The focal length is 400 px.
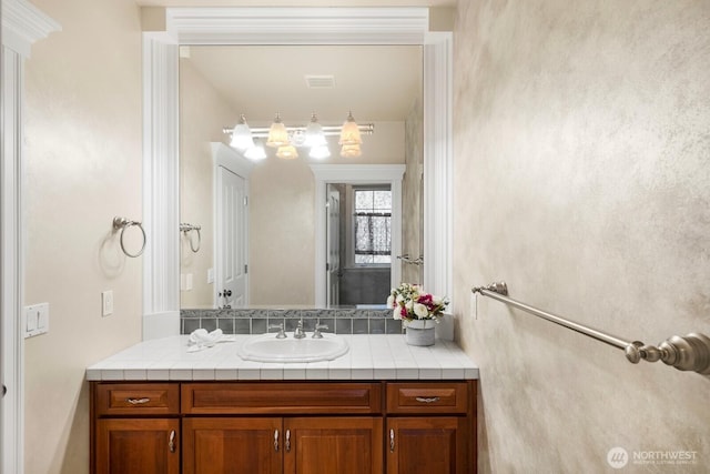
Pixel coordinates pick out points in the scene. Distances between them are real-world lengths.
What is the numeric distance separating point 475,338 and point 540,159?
930mm

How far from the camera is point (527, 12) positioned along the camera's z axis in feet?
4.07

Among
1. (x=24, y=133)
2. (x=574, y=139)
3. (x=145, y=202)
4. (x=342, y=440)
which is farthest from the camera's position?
(x=145, y=202)

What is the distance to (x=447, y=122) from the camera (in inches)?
85.7

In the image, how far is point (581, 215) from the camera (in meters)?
0.96

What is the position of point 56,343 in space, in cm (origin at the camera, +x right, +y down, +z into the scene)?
(-113, 40, 153)

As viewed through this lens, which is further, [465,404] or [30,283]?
[465,404]

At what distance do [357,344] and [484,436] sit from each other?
73cm

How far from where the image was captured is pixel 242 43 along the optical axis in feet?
7.41

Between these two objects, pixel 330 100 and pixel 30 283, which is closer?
pixel 30 283

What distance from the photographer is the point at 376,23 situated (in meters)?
2.21

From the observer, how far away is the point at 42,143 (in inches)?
56.9

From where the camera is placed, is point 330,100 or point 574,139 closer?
point 574,139

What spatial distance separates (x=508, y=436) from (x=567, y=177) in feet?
3.04

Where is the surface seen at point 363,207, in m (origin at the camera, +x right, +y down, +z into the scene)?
(0.05, -0.18, 2.37)

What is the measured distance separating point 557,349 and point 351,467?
3.60 ft

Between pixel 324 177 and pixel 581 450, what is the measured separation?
5.95 ft

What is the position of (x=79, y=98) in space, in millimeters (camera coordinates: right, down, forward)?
(-1118, -562, 1638)

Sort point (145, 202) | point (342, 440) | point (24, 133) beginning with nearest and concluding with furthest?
point (24, 133)
point (342, 440)
point (145, 202)

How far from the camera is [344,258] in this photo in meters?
2.38

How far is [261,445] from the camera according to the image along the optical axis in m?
1.72

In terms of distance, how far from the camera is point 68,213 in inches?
62.1

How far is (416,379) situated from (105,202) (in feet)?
5.22
